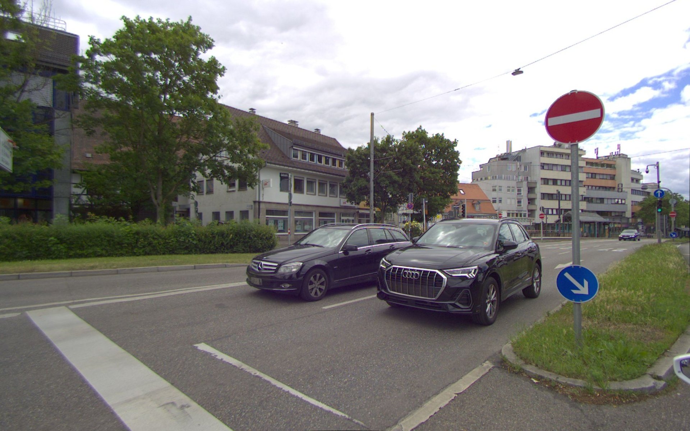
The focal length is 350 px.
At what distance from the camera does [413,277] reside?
548 cm

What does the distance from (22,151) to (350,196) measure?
868 inches

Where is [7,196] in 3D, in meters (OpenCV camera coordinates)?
(-21.18, -1.29, 22.05)

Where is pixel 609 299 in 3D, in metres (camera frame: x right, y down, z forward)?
(4.36, 1.30, 5.88)

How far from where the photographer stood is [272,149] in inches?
1219

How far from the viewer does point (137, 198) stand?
27719mm

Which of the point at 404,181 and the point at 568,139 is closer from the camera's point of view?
the point at 568,139

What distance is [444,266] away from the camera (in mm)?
5061

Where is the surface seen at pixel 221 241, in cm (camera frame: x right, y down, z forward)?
(-616, 108, 1736)

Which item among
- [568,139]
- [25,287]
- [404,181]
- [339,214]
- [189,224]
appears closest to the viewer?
[568,139]

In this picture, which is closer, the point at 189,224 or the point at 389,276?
the point at 389,276

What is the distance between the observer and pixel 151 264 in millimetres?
10189

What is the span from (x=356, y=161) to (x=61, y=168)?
21.5m

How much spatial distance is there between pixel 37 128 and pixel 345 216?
2612 cm

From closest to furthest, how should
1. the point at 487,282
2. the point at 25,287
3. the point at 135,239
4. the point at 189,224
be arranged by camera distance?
the point at 487,282 < the point at 25,287 < the point at 135,239 < the point at 189,224

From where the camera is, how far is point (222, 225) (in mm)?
16877

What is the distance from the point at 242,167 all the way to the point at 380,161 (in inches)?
595

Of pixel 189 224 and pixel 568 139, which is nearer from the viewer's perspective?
pixel 568 139

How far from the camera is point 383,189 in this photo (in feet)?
119

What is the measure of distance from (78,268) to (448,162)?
109ft

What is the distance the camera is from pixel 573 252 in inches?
706

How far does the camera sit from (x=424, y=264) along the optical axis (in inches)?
205

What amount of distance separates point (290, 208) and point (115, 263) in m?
22.4
